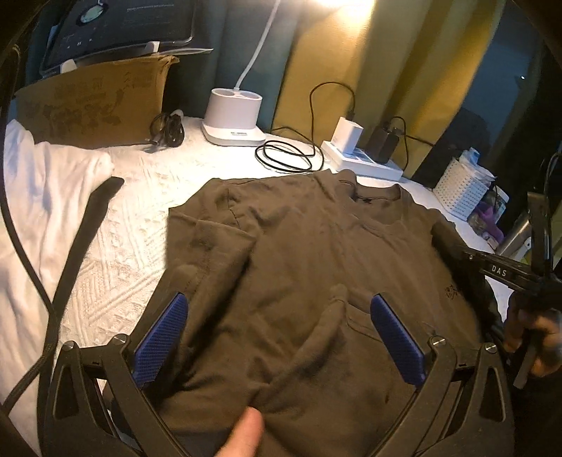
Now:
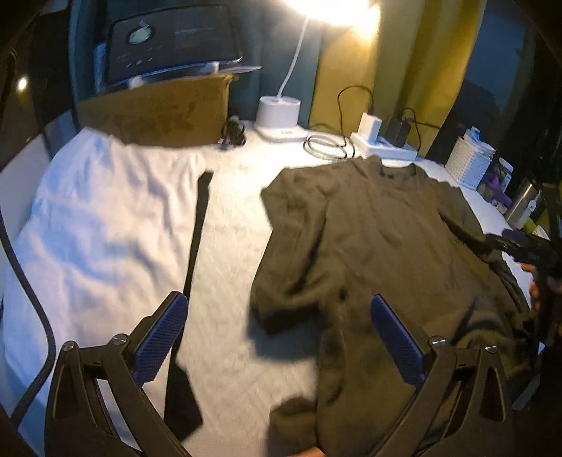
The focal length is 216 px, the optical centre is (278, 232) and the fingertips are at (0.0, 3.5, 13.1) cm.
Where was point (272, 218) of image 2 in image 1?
[167, 257]
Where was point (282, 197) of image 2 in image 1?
[191, 225]
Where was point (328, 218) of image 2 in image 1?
[257, 262]
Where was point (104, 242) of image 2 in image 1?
out of view
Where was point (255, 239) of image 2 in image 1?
[137, 288]
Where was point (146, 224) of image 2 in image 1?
[25, 249]
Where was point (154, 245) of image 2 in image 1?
[22, 282]
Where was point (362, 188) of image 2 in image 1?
[323, 216]
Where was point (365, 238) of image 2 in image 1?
[312, 296]
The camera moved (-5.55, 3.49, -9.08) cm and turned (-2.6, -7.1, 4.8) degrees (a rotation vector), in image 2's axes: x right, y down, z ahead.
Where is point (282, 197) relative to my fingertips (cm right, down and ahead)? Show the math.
Match in image 1: (191, 225)
Lens distortion: small
Without the rotation = (191, 225) rotated by (2.6, 7.1, -4.8) degrees = (220, 222)
Shift in x = 220 − 282 = -62 px
Pixels from centre = 220 − 278 = -58 px
Depth = (focal length × move right − pixels from centre × move ahead) ÷ shift = (216 × (-5.55) − (-58) × (-9.08)) ÷ (-62) = (-1198.8 − 526.64) ÷ (-62) = -1725.44 ÷ (-62) = 27.8 cm
Right of the camera = (x − centre x) × depth ÷ focal length = (282 − 278) × 27.8 ÷ 216 = 0.5 cm
Down from the camera = (y − centre y) × depth ÷ focal length = (197 − 232) × 27.8 ÷ 216 = -4.5 cm
From the fingertips = (right, down, depth) − fingertips = (0.5, -4.5, 27.8) − (0.0, 3.5, 13.1) = (0.5, -8.0, 14.7) cm
Between the fingers? no
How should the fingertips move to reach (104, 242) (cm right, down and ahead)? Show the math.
Match in image 1: out of view, so can't triangulate
Depth by eye ≈ 15.4 cm
Right of the camera ≈ -16.5 cm
Down from the camera ≈ 0.9 cm
From the fingertips = (right, down, depth) − fingertips = (-16.5, 0.9, 15.4) − (0.0, 3.5, 13.1) = (-16.5, -2.6, 2.3) cm
Between the fingers? no
